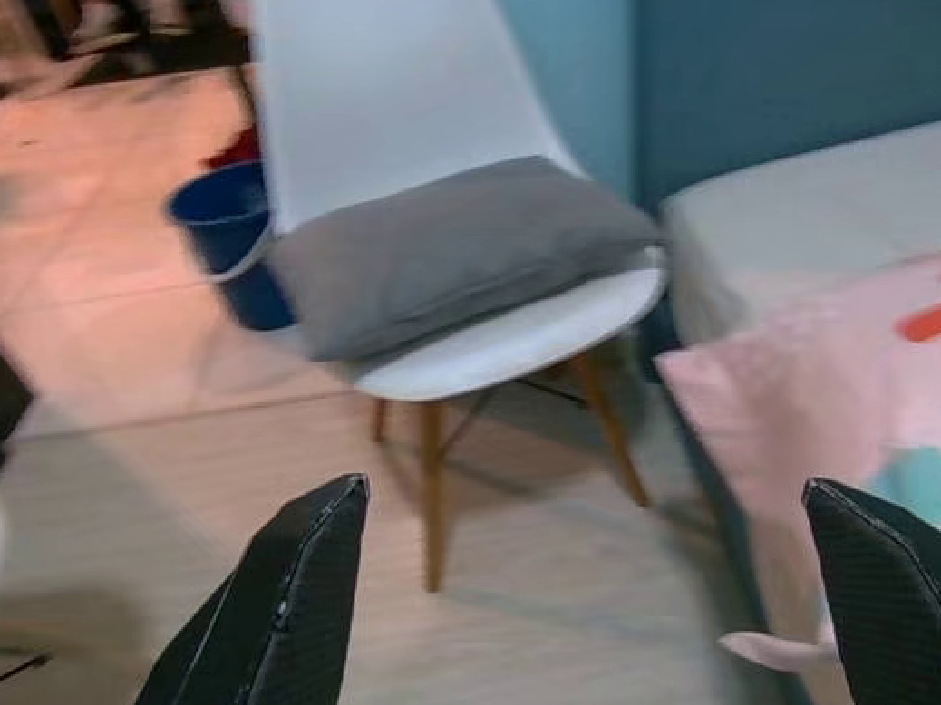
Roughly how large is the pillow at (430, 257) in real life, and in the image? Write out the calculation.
Real span ≈ 38.5 cm
Edge pixels: (293, 303), (613, 197)
Apparent span = √((613 - 293)² + (303 - 197)²) = 337 px
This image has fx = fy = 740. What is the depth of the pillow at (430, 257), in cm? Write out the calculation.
Distance from the camera = focal length × real span / apparent span = 740 × 38.5 / 337 = 84.5 cm
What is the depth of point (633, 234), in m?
0.845
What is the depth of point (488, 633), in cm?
101.9
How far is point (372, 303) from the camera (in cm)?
78.4
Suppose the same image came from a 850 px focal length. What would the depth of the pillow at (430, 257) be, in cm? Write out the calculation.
Distance from the camera = focal length × real span / apparent span = 850 × 38.5 / 337 = 97.1 cm
